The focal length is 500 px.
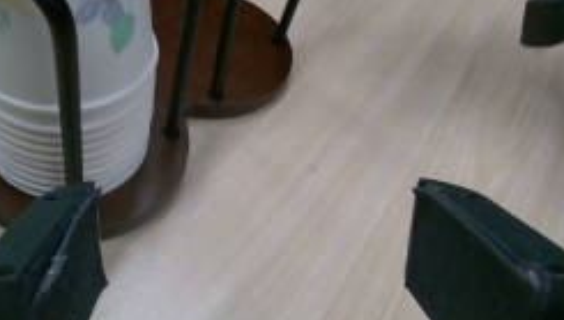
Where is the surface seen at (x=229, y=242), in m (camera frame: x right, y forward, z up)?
(-0.024, 0.223, -0.038)

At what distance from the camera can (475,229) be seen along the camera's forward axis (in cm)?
8.5

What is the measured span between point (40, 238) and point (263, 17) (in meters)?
0.269

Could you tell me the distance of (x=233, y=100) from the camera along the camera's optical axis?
26.6 centimetres

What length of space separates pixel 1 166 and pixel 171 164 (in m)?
0.075

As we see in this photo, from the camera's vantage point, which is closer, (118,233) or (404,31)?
(118,233)

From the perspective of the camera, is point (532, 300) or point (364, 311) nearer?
point (532, 300)

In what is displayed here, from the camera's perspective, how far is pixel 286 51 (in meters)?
0.304

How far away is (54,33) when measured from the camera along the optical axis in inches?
4.69

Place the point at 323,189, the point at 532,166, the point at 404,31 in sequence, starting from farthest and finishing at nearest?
1. the point at 404,31
2. the point at 532,166
3. the point at 323,189

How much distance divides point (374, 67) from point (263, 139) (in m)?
0.105

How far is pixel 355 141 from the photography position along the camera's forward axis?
28.7 cm

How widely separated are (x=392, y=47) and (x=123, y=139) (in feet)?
0.732

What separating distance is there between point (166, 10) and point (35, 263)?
0.258 m

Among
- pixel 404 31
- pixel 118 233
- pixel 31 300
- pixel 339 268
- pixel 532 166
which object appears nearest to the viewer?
pixel 31 300

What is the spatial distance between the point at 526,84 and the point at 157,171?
0.268 meters

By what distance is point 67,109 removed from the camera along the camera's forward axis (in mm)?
141

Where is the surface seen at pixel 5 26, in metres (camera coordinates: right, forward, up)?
(-0.083, 0.140, 0.040)

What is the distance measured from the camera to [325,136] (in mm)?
283

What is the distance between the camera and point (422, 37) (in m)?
0.370

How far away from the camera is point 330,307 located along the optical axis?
218 millimetres

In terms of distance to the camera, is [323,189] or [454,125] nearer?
[323,189]

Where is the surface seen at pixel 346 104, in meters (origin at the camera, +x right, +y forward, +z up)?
(0.036, 0.305, 0.032)
